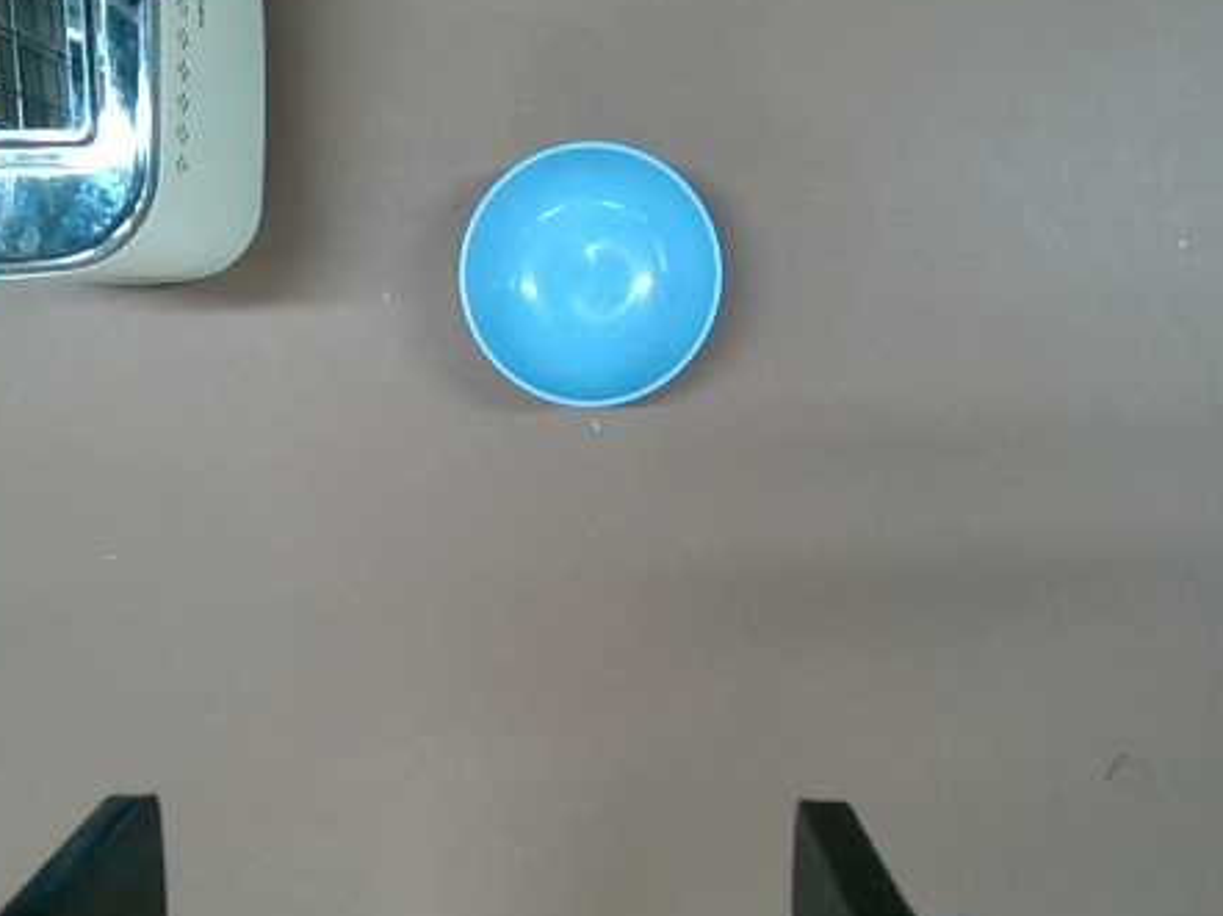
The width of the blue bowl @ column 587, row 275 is 5 inches.
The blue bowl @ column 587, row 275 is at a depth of 23 inches.
